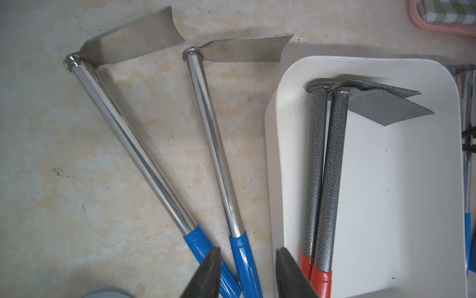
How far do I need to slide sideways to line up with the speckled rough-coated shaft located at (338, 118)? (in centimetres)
13.3cm to the right, approximately.
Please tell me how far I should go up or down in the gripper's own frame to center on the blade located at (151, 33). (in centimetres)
The gripper should go 11.8cm up.
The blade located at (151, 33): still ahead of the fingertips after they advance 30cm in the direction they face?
No.
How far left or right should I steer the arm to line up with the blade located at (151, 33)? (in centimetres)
10.9cm to the left or so.
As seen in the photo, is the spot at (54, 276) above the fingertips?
No.
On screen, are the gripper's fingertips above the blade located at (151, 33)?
No.
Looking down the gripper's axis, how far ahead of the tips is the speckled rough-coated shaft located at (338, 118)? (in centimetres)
16.2cm more.
